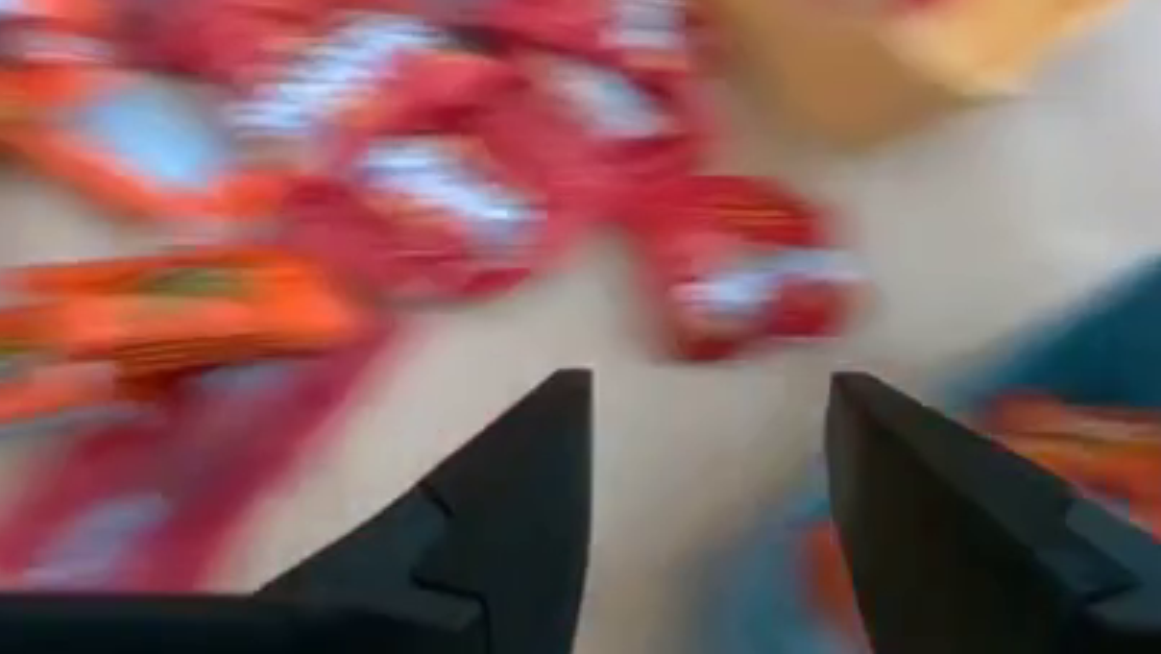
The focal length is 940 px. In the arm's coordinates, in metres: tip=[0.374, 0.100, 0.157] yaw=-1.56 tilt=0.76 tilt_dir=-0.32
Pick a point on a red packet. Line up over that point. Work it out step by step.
Red packet: at (753, 280)
Going straight down, the gripper lands at: (482, 503)
Gap right in the image ≈ 0.080 m
Gap up in the image ≈ 0.070 m
Image right, in the arm's axes = (cos(yaw), sin(yaw)) = (cos(-1.56), sin(-1.56)) = (0.011, -1.000)
Image up, in the arm's axes = (-sin(yaw), cos(yaw)) = (1.000, 0.011)
Move = gap right × image right + gap up × image up = 0.080 × (0.011, -1.000) + 0.070 × (1.000, 0.011) = (0.071, -0.079) m
New position = tip + move = (0.374, 0.100) + (0.071, -0.079) = (0.445, 0.021) m
Distance to move = √(0.071² + (-0.079)²) = 0.106 m
Lined up to begin with (within 0.02 m)? 0.106 ≥ 0.02, so no
